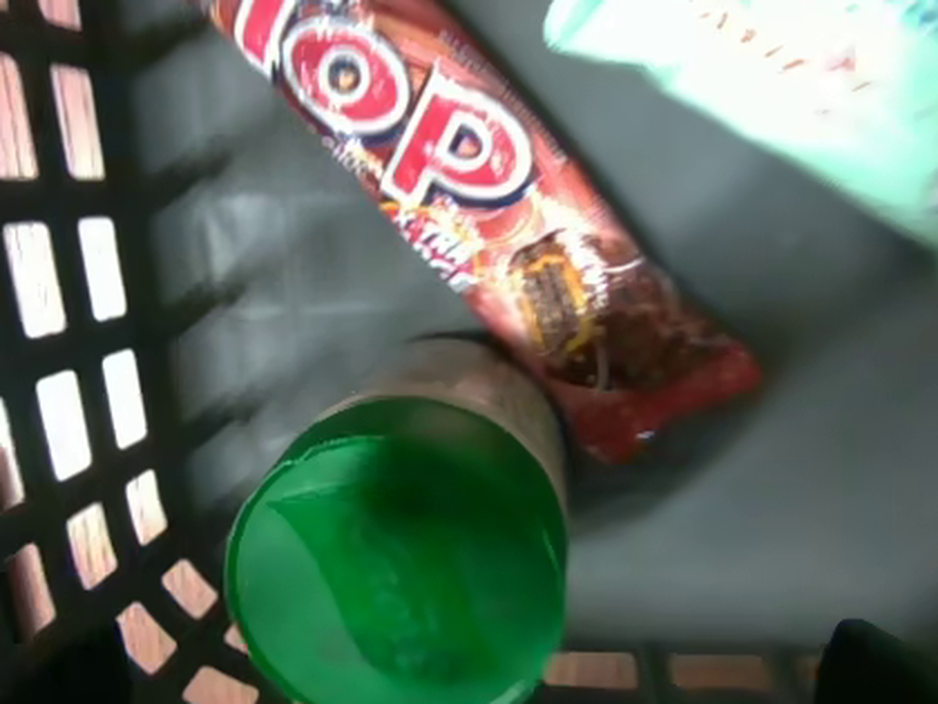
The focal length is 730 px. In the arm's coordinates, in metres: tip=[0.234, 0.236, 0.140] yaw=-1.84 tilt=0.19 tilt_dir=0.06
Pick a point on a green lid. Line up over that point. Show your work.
Green lid: at (398, 566)
Where the gripper would land: (475, 531)
Error right in the image ≈ -0.014 m
Error up in the image ≈ -0.008 m
Image right, in the arm's axes = (cos(yaw), sin(yaw)) = (cos(-1.84), sin(-1.84)) = (-0.266, -0.964)
Image up, in the arm's axes = (-sin(yaw), cos(yaw)) = (0.964, -0.266)
Move = error right × image right + error up × image up = -0.014 × (-0.266, -0.964) + (-0.008) × (0.964, -0.266) = (-0.004, 0.016) m
Target = tip + move = (0.234, 0.236) + (-0.004, 0.016) = (0.230, 0.252) m
Length of the move = √((-0.004)² + 0.016²) = 0.016 m
Lined up to begin with (within 0.02 m)? 0.016 < 0.02, so yes
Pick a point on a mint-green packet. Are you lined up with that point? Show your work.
Mint-green packet: at (865, 101)
Where the gripper would land: (475, 531)
Error right in the image ≈ 0.083 m
Error up in the image ≈ 0.081 m
Image right, in the arm's axes = (cos(yaw), sin(yaw)) = (cos(-1.84), sin(-1.84)) = (-0.266, -0.964)
Image up, in the arm's axes = (-sin(yaw), cos(yaw)) = (0.964, -0.266)
Move = error right × image right + error up × image up = 0.083 × (-0.266, -0.964) + 0.081 × (0.964, -0.266) = (0.056, -0.102) m
Target = tip + move = (0.234, 0.236) + (0.056, -0.102) = (0.290, 0.134) m
Length of the move = √(0.056² + (-0.102)²) = 0.116 m
Lined up (within 0.02 m)? 0.116 ≥ 0.02, so no
